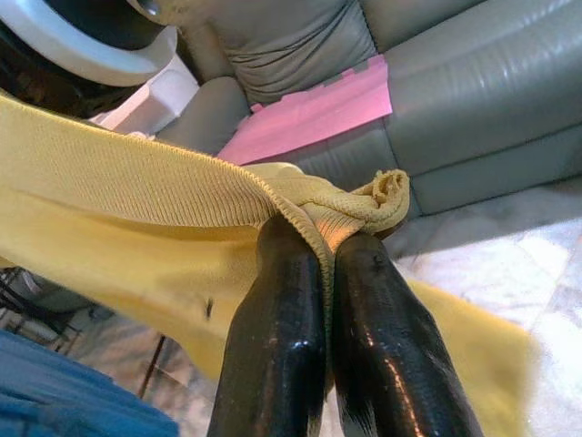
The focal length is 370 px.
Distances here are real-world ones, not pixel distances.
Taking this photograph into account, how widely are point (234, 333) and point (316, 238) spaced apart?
0.026 meters

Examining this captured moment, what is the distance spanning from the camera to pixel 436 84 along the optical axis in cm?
84.7

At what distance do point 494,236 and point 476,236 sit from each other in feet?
0.136

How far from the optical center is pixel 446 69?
2.820 feet

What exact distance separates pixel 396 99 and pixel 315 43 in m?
0.470

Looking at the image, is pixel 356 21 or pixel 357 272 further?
pixel 356 21

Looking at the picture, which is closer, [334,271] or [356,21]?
[334,271]

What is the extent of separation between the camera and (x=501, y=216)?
3.211 feet

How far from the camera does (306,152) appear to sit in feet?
3.089

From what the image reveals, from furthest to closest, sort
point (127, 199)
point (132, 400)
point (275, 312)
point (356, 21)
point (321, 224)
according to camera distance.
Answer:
point (356, 21) → point (132, 400) → point (127, 199) → point (321, 224) → point (275, 312)

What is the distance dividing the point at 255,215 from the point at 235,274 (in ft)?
0.100

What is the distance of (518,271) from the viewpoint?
86.7 centimetres

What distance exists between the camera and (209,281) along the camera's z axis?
0.400 feet

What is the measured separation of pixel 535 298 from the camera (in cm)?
82.1

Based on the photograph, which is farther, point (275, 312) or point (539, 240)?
point (539, 240)

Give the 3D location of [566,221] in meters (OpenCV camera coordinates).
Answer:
(0.667, 0.007, 0.891)

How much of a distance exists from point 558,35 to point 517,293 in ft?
1.840

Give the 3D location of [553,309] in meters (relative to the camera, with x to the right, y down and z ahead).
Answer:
(0.567, 0.199, 0.794)

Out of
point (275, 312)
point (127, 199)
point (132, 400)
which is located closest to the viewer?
point (275, 312)

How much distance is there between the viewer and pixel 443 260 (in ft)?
3.218

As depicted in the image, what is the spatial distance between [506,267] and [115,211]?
971 mm

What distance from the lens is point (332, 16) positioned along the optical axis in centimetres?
115.4

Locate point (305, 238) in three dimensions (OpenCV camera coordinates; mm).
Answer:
(2, 4, 76)
